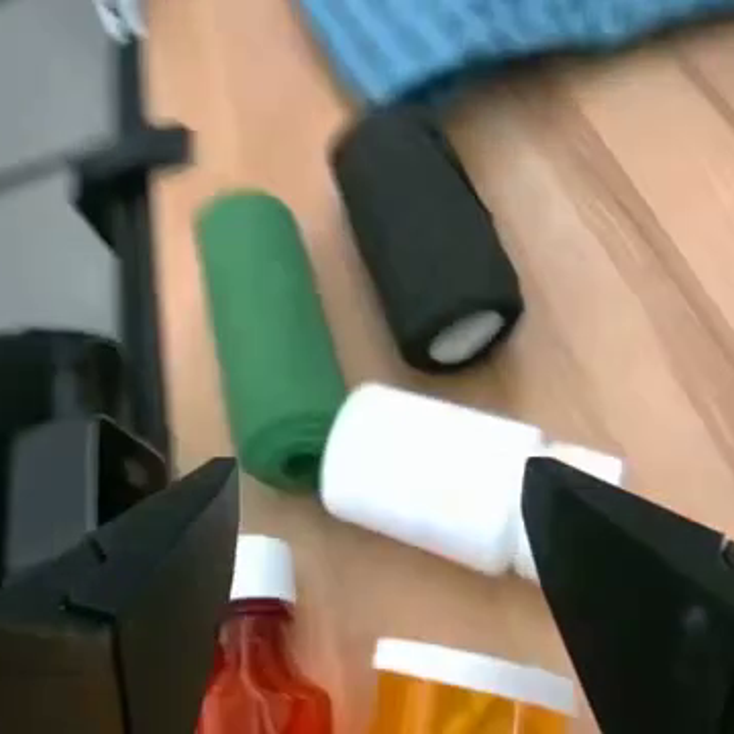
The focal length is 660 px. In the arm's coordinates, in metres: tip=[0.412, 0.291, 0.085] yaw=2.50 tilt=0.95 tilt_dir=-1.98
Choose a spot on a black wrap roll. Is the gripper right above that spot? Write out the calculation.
Black wrap roll: at (425, 233)
Going straight down, the gripper lands at: (448, 596)
Offset right in the picture: about 0.007 m (measured in the arm's xy plane; from this camera angle, the point appears left of the landing spot)
Offset up in the picture: about 0.099 m
Picture right, in the arm's axes = (cos(yaw), sin(yaw)) = (cos(2.50), sin(2.50)) = (-0.801, 0.598)
Picture up, in the arm's axes = (-sin(yaw), cos(yaw)) = (-0.598, -0.801)
Move = offset right * picture right + offset up * picture up = 0.007 * (-0.801, 0.598) + 0.099 * (-0.598, -0.801) = (-0.065, -0.075) m
Goal = tip + move = (0.412, 0.291) + (-0.065, -0.075) = (0.347, 0.216) m
Distance to move = sqrt((-0.065)^2 + (-0.075)^2) = 0.099 m
Lined up (within 0.02 m)? 0.099 >= 0.02, so no
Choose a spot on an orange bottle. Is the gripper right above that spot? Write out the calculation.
Orange bottle: at (461, 690)
Going straight down, the gripper lands at: (448, 596)
Offset right in the picture: about 0.005 m
Offset up in the picture: about -0.026 m
Picture right, in the arm's axes = (cos(yaw), sin(yaw)) = (cos(2.50), sin(2.50)) = (-0.801, 0.598)
Picture up, in the arm's axes = (-sin(yaw), cos(yaw)) = (-0.598, -0.801)
Move = offset right * picture right + offset up * picture up = 0.005 * (-0.801, 0.598) + (-0.026) * (-0.598, -0.801) = (0.012, 0.024) m
Goal = tip + move = (0.412, 0.291) + (0.012, 0.024) = (0.424, 0.315) m
Distance to move = sqrt(0.012^2 + 0.024^2) = 0.027 m
Lined up (within 0.02 m)? 0.027 >= 0.02, so no
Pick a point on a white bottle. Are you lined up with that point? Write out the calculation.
White bottle: at (431, 476)
Going straight down, the gripper lands at: (448, 596)
Offset right in the picture: about 0.002 m
Offset up in the picture: about 0.020 m
Picture right, in the arm's axes = (cos(yaw), sin(yaw)) = (cos(2.50), sin(2.50)) = (-0.801, 0.598)
Picture up, in the arm's axes = (-sin(yaw), cos(yaw)) = (-0.598, -0.801)
Move = offset right * picture right + offset up * picture up = 0.002 * (-0.801, 0.598) + 0.020 * (-0.598, -0.801) = (-0.014, -0.015) m
Goal = tip + move = (0.412, 0.291) + (-0.014, -0.015) = (0.398, 0.276) m
Distance to move = sqrt((-0.014)^2 + (-0.015)^2) = 0.021 m
Lined up (within 0.02 m)? 0.021 >= 0.02, so no
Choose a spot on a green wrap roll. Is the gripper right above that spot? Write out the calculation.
Green wrap roll: at (268, 333)
Going straight down, the gripper lands at: (448, 596)
Offset right in the picture: about -0.041 m
Offset up in the picture: about 0.070 m
Picture right, in the arm's axes = (cos(yaw), sin(yaw)) = (cos(2.50), sin(2.50)) = (-0.801, 0.598)
Picture up, in the arm's axes = (-sin(yaw), cos(yaw)) = (-0.598, -0.801)
Move = offset right * picture right + offset up * picture up = -0.041 * (-0.801, 0.598) + 0.070 * (-0.598, -0.801) = (-0.009, -0.081) m
Goal = tip + move = (0.412, 0.291) + (-0.009, -0.081) = (0.403, 0.210) m
Distance to move = sqrt((-0.009)^2 + (-0.081)^2) = 0.081 m
Lined up (within 0.02 m)? 0.081 >= 0.02, so no
